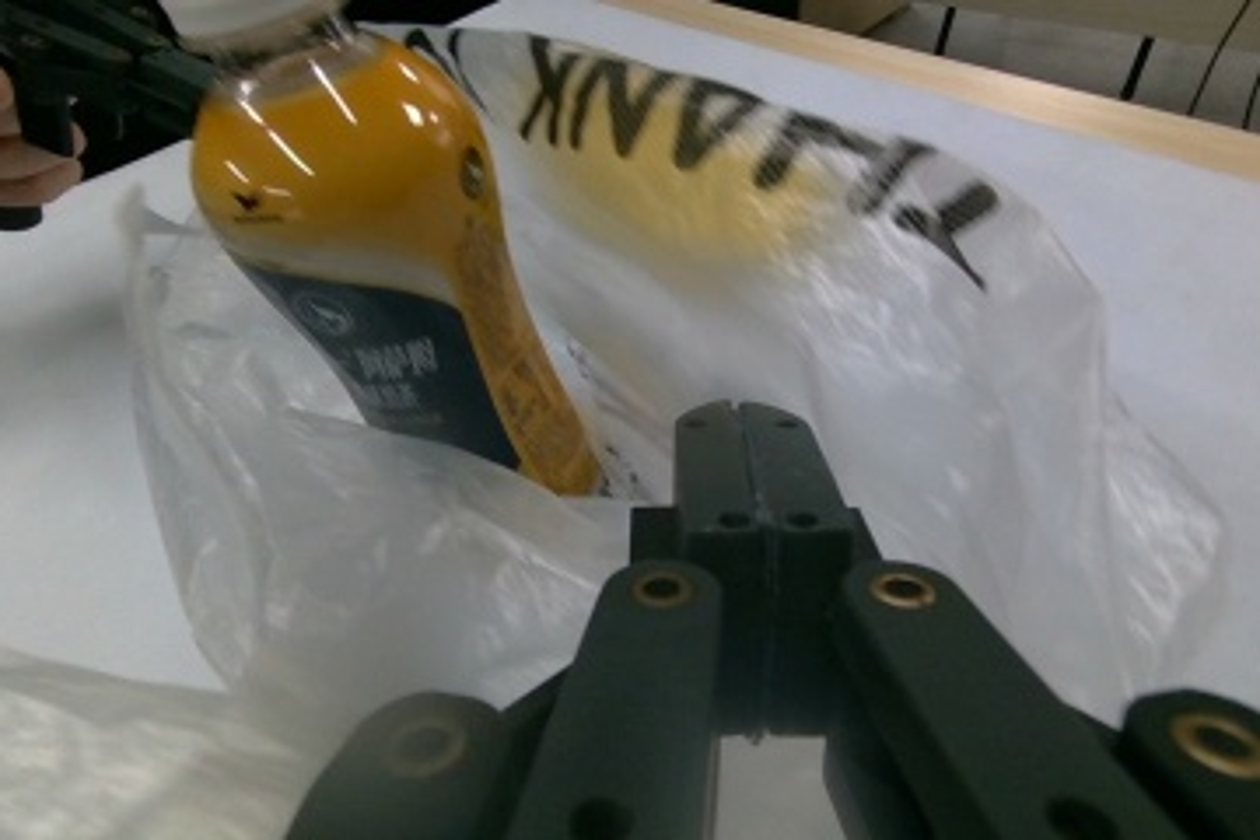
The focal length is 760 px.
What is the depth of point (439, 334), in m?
0.162
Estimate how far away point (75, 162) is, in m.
0.326
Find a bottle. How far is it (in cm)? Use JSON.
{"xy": [383, 264], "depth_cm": 14.6}
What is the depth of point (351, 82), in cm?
13.6
